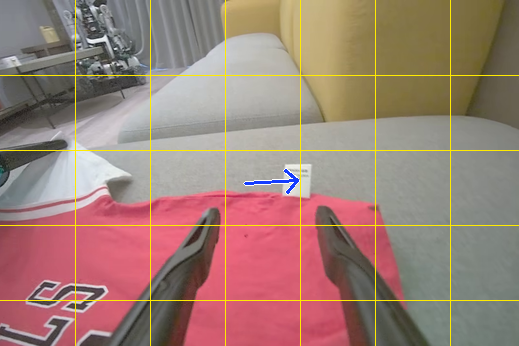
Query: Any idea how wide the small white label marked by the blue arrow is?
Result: Around 0.026 m across.
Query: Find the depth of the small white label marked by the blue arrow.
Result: Around 0.226 m.
